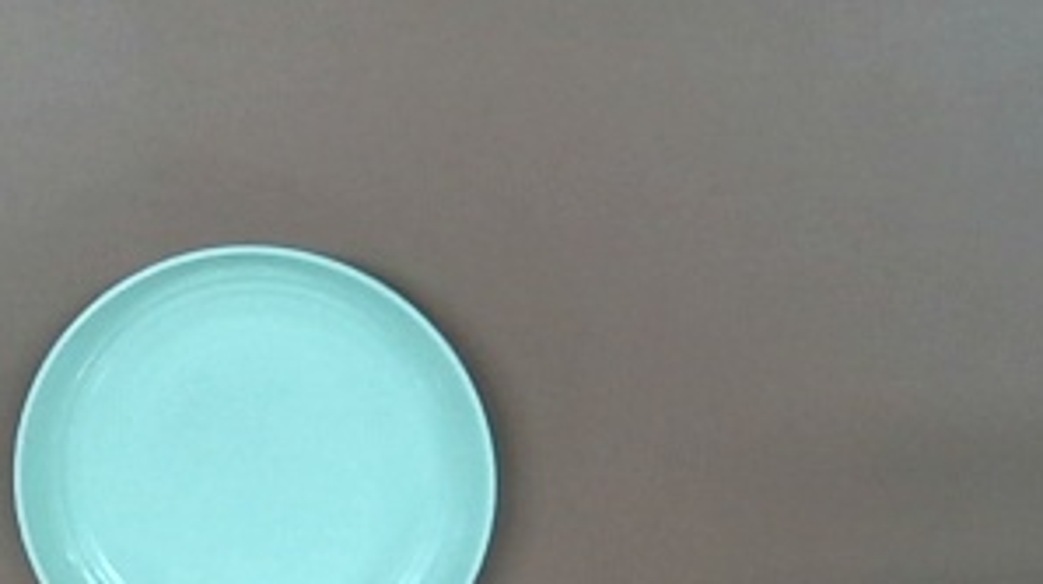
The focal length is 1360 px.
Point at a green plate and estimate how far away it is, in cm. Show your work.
Pixel: (260, 477)
Endpoints: (15, 480), (498, 480)
Size in the image = 498 − 15 = 483 px
True size ≈ 20.0 cm
Depth = focal length × true size ÷ size in the image = 1360 × 20.0 ÷ 483 = 56.3 cm
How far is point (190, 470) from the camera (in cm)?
57.8
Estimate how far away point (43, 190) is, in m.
0.56
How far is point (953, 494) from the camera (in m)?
0.58
